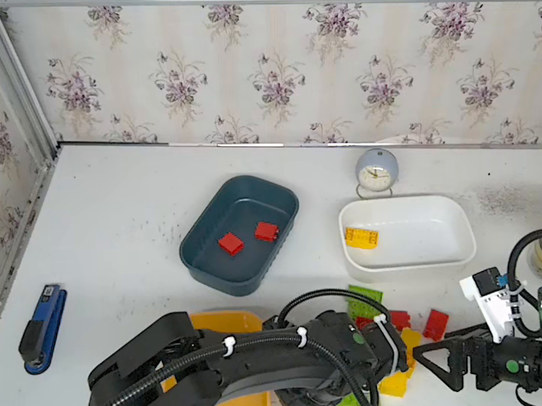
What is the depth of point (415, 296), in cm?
98.0
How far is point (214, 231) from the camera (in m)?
1.06
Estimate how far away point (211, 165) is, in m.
1.23
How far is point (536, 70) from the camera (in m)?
1.16
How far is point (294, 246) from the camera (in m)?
1.07
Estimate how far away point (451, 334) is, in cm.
79.8
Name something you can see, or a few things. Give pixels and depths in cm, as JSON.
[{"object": "blue stapler", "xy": [37, 344], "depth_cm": 88.5}]
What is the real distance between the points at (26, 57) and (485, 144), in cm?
103.7
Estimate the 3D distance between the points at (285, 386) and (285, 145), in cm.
77.6
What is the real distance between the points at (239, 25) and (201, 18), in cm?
7.5
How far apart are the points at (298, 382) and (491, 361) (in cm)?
26.2
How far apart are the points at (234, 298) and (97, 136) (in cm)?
54.4
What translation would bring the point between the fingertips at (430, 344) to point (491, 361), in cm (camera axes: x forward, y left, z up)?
-8.9, -5.4, 0.2
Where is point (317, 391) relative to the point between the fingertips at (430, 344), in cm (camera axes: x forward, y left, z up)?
-7.9, 16.5, -4.0
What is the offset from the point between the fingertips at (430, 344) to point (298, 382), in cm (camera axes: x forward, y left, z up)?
-18.7, 19.0, 0.8
